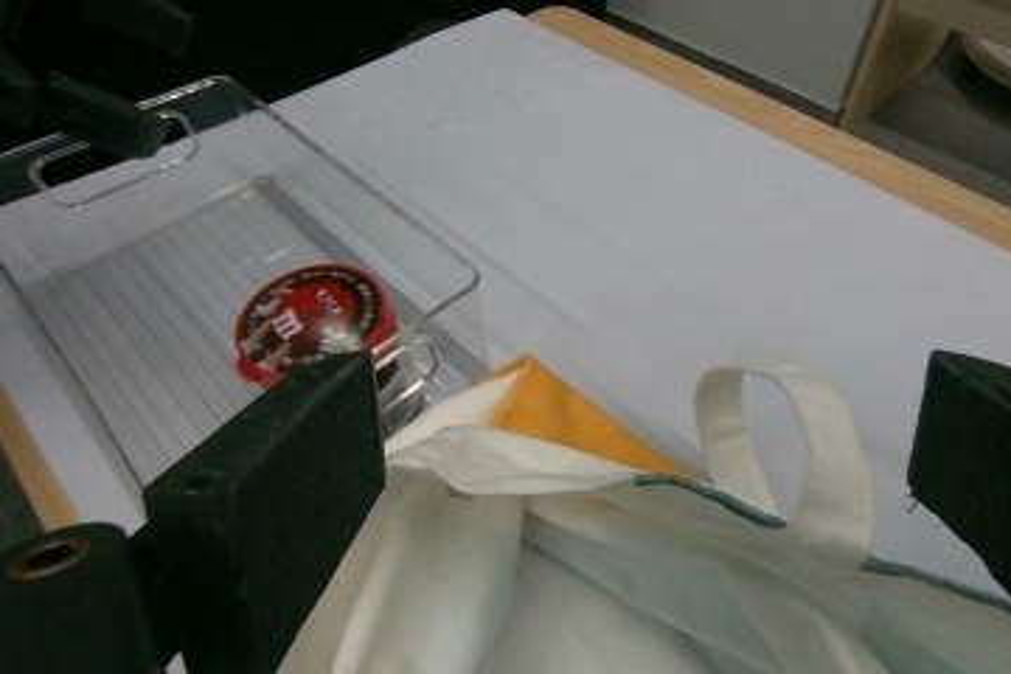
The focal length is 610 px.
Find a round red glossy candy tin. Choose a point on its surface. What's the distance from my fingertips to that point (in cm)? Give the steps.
Where the fingertips would meet: pixel (642, 372), depth ≈ 11.2 cm
Round red glossy candy tin: pixel (321, 315), depth ≈ 25.8 cm
Ahead = object depth - fingertip depth = 25.8 - 11.2 = 14.6 cm
Right of the fingertips ≈ -12.4 cm
Down from the fingertips ≈ -1.5 cm
Distance = √(ahead² + right² + down²) = √(14.6² + (-12.4)² + (-1.5)²) = 19.2 cm
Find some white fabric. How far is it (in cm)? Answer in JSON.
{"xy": [641, 551], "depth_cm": 22.5}
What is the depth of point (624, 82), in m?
0.535
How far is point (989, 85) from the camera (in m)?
1.690
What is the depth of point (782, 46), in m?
1.486
